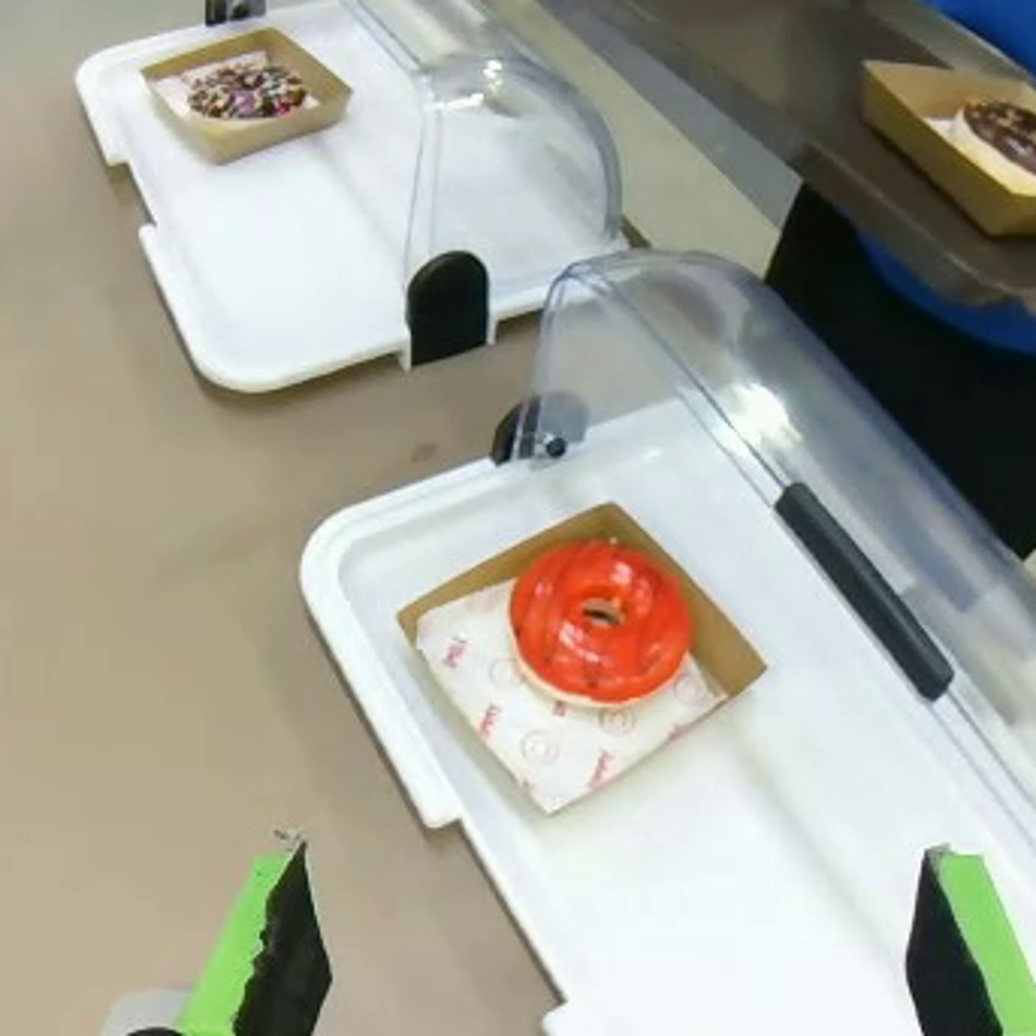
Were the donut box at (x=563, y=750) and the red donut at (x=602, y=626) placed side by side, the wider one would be the donut box.
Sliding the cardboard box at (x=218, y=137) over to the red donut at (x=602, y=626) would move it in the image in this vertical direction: down.
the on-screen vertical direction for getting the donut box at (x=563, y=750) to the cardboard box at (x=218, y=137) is up
